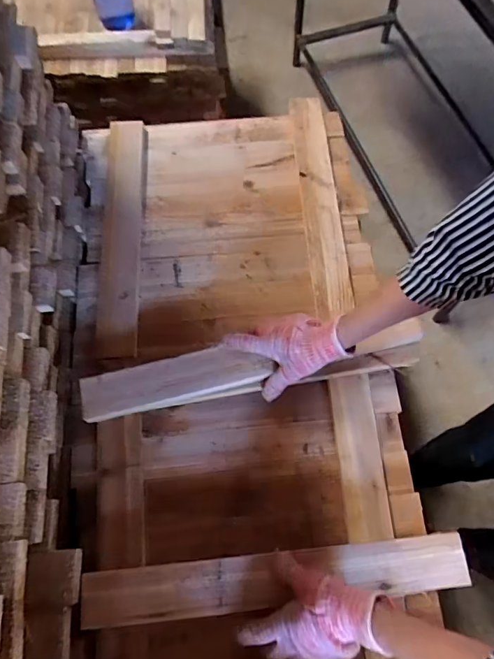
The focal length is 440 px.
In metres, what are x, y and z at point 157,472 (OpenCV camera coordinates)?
(-0.130, 0.211, 0.633)

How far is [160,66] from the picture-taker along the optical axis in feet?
4.163

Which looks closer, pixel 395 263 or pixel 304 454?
pixel 304 454

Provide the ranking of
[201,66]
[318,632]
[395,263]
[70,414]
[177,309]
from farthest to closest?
[395,263]
[201,66]
[177,309]
[70,414]
[318,632]

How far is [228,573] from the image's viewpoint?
528 millimetres

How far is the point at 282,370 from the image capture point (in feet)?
2.023

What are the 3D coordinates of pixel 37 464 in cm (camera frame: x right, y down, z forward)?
(-25.9, 16.9, 54.5)

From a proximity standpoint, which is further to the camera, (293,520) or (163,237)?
(163,237)

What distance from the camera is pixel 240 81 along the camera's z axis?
1.806m

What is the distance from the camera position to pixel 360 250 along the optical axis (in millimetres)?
778

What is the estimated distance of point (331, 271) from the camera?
73.9cm

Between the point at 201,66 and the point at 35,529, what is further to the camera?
the point at 201,66

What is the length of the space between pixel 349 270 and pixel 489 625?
0.988 metres

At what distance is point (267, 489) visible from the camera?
0.626m

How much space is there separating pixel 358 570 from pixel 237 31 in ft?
6.261

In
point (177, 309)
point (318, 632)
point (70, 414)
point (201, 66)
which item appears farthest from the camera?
point (201, 66)

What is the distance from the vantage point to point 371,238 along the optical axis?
1619 millimetres

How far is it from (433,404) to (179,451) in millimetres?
921

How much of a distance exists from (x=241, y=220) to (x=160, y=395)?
36.1 cm

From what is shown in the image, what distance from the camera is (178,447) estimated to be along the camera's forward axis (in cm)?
65.1

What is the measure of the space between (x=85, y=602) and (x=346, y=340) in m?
0.456

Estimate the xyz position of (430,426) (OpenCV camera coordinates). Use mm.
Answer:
(548, 291, 1267)

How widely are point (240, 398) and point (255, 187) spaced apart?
40.5 centimetres
